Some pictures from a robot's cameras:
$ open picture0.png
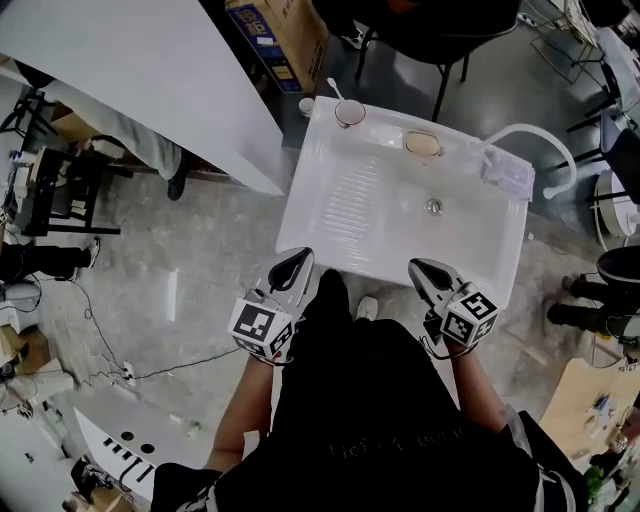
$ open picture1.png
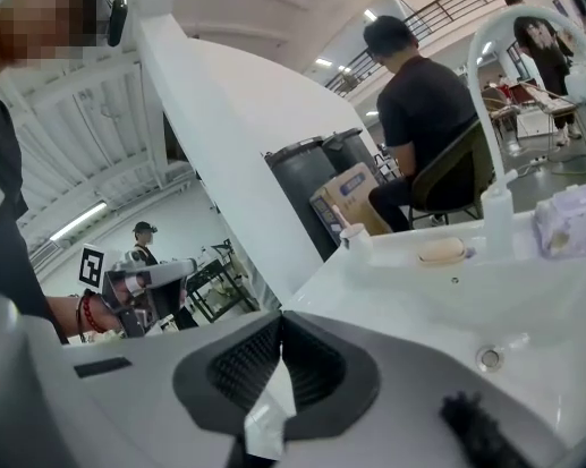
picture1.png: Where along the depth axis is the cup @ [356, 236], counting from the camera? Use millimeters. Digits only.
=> 432
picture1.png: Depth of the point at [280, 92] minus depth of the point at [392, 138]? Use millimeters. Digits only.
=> 1513
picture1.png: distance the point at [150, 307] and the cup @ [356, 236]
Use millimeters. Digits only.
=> 464
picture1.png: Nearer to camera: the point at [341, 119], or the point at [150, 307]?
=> point at [150, 307]
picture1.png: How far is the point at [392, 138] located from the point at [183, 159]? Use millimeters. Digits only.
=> 3278
